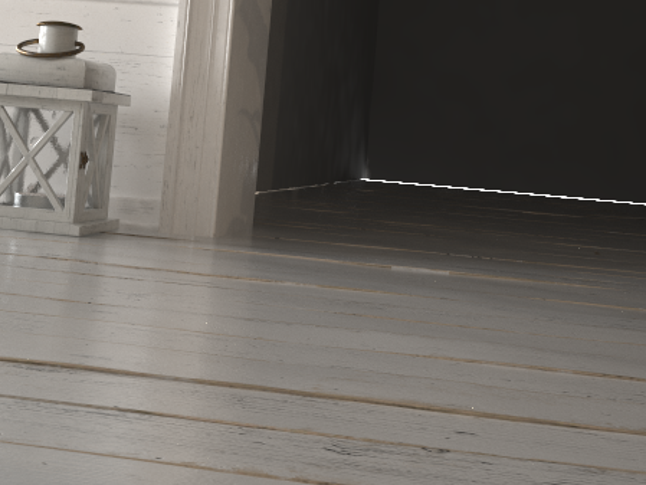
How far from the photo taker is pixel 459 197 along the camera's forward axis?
6976 millimetres

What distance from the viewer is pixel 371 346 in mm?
1651

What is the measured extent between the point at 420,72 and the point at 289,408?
7.89 meters

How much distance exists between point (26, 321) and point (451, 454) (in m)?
0.70

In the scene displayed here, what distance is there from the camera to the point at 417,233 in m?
3.82

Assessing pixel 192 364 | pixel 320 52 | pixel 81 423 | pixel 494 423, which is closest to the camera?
pixel 81 423

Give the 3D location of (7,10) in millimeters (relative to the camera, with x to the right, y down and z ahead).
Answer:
(-795, -581, 3166)

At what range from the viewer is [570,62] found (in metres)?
8.80

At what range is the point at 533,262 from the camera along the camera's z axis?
3.14 meters

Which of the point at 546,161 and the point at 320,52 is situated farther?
the point at 546,161

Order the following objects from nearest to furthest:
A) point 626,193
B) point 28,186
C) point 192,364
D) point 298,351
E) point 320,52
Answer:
point 192,364
point 298,351
point 28,186
point 320,52
point 626,193

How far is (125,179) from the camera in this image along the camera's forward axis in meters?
3.14

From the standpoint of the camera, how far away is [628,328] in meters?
2.05

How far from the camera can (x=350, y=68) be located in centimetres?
792

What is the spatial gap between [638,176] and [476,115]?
1.18m

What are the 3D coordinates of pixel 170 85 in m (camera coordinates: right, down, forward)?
(-0.37, -0.38, 3.11)

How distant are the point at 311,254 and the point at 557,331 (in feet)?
3.25

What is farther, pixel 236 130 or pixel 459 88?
pixel 459 88

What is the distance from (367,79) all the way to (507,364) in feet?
23.8

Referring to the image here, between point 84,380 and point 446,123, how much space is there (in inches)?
308

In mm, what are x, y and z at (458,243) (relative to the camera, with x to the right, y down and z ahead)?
(373, 2, 3546)

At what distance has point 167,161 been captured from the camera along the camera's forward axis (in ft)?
10.1
